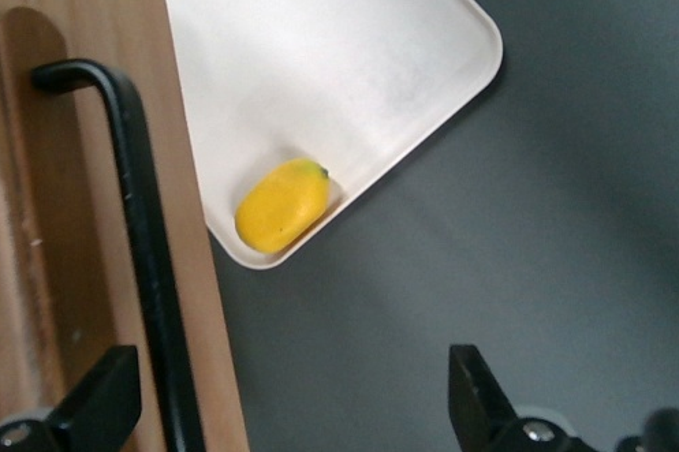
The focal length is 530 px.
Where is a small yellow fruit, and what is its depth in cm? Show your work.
Position in the image: (283, 206)
Endpoints: (246, 244), (322, 168)
Apparent span = sqrt((322 - 246)^2 + (244 - 168)^2) = 107 px
Real span: about 8.0 cm
Depth = focal length * real span / apparent span = 530 * 8.0 / 107 = 39.6 cm
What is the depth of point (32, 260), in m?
0.151
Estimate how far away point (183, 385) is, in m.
0.155
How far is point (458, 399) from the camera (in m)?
0.128
